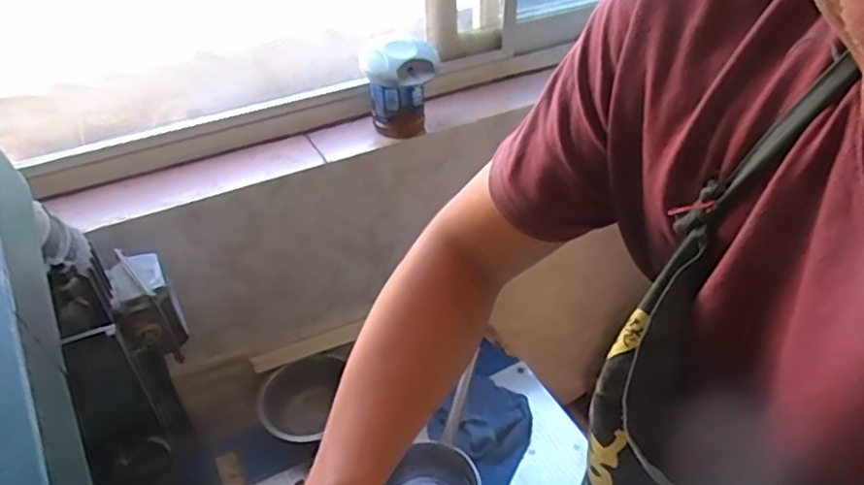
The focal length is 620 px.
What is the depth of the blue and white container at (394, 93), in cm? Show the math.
Endpoints: (399, 35), (399, 139)
True size ≈ 16.8 cm
Size in the image = 139 − 35 = 104 px
Distance from the camera = focal length × true size ÷ size in the image = 620 × 16.8 ÷ 104 = 100.2 cm
